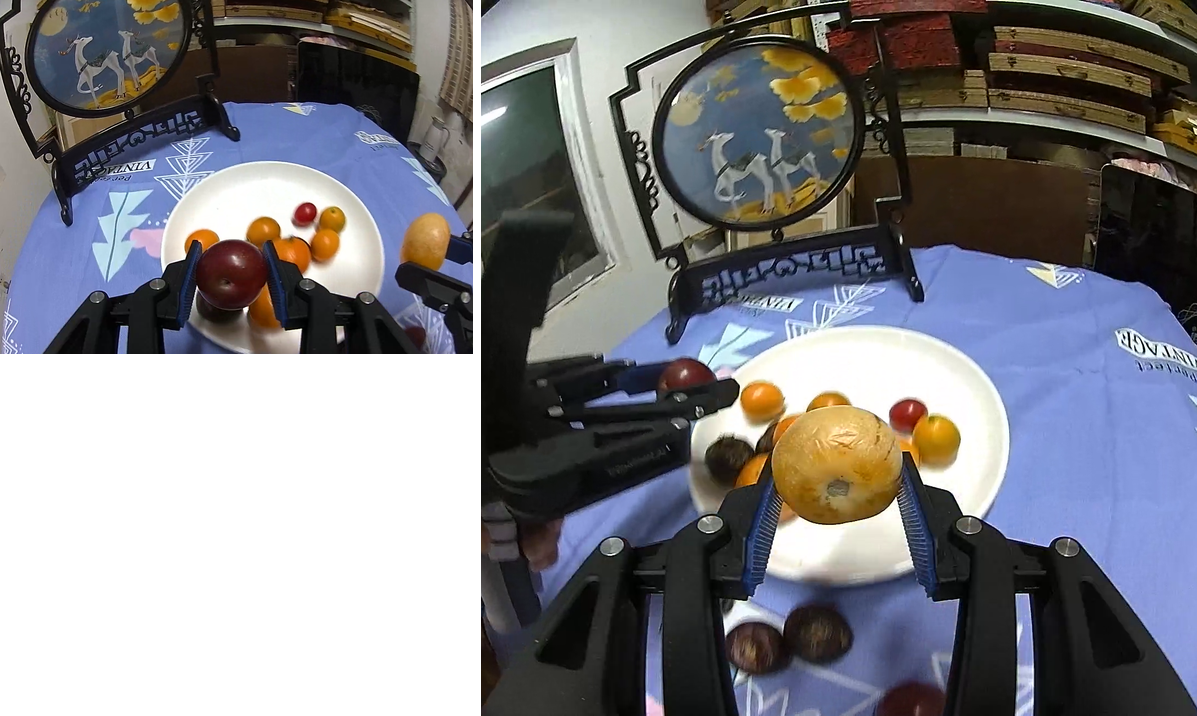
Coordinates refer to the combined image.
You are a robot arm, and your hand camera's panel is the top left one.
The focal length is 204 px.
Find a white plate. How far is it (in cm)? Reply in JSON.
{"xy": [234, 193], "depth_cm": 28.5}
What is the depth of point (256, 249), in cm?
10.3
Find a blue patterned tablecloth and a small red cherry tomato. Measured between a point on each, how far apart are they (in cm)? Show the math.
Blue patterned tablecloth: at (317, 137), depth ≈ 40.3 cm
Small red cherry tomato: at (305, 212), depth ≈ 23.4 cm
Gap across the image ≈ 17.7 cm
Depth gap = 40.3 - 23.4 = 16.9 cm
Distance = √(gap across the image² + depth gap²) = √(17.7² + 16.9²) = 24.5 cm
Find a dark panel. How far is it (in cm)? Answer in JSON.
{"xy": [357, 84], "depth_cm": 86.6}
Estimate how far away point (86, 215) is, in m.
0.29
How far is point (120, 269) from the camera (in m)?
0.22
